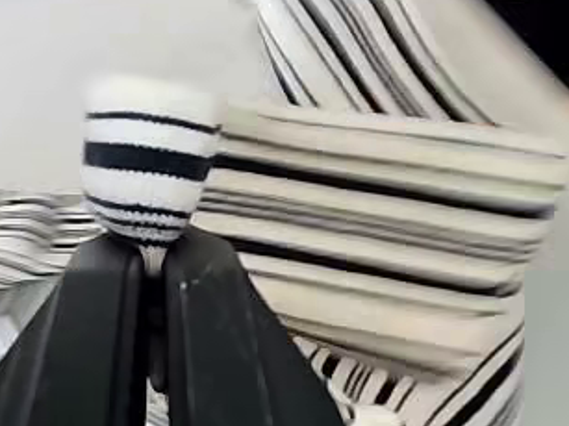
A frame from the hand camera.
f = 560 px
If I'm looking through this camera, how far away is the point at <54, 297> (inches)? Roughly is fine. 3
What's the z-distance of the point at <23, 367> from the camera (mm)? 58
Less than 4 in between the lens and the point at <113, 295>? yes
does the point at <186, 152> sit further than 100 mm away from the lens no
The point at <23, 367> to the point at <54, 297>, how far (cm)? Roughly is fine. 1
